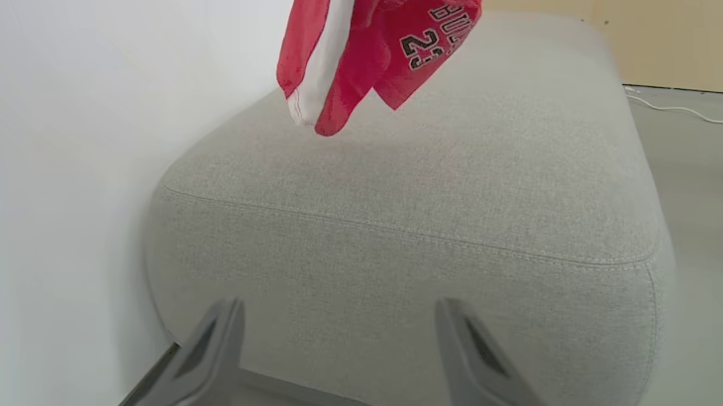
Question: How much more remote from the camera is the spot at column 271, row 353 than the spot at column 496, row 198? Round it. Don't use digits.
Answer: Nine centimetres

Question: Say which is more distant from the camera: the spot at column 715, row 196 or the grey seat @ column 460, row 178.
Answer: The spot at column 715, row 196

Question: Estimate the distance between the camera and the spot at column 654, row 102. Round it. Don't use digits.
Answer: One hundred eighty-two centimetres

Question: The spot at column 178, row 40 vs the spot at column 418, row 271: how much deeper into the scene is the first? Round it. Don't use digits.
Answer: Seventeen centimetres

Question: Where along the depth axis is the spot at column 544, row 0, counting from the camera? Round it. Don't use digits.
Answer: One hundred eighty-three centimetres

